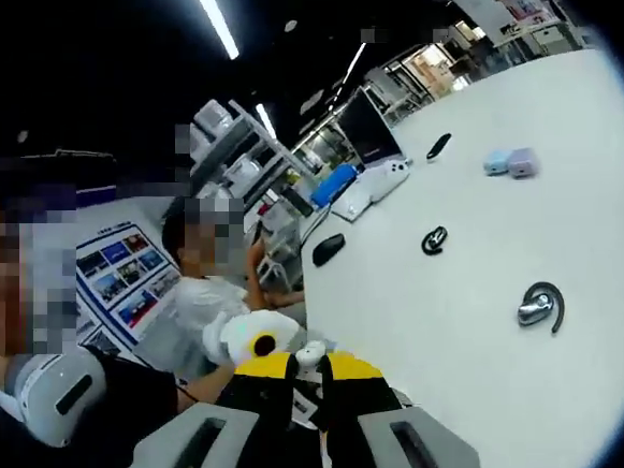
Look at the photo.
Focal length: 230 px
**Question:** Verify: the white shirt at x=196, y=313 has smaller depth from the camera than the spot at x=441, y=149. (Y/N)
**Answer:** N

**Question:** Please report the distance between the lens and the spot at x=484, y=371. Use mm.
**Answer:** Approximately 105 mm

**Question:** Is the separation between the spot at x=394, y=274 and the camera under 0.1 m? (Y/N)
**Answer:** N

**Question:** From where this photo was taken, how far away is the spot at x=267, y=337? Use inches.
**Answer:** Approximately 7.4 in

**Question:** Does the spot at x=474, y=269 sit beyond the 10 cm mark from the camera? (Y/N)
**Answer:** Y

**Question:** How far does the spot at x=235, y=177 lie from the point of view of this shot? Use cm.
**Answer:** Approximately 200.7 cm

